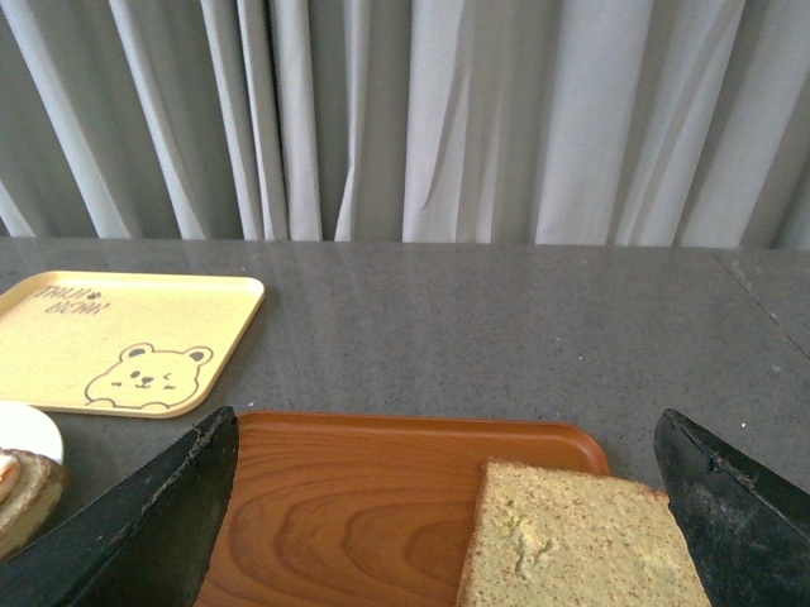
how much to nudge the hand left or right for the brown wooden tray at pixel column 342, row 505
53 mm to the left.
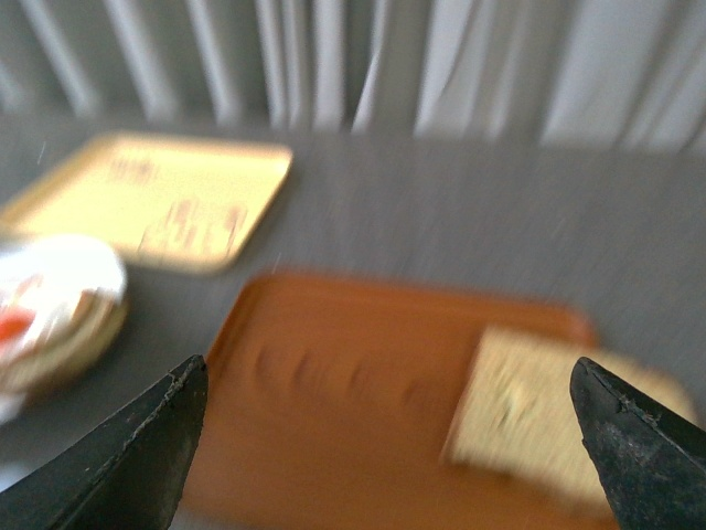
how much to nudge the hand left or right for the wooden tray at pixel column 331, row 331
27 mm to the left.
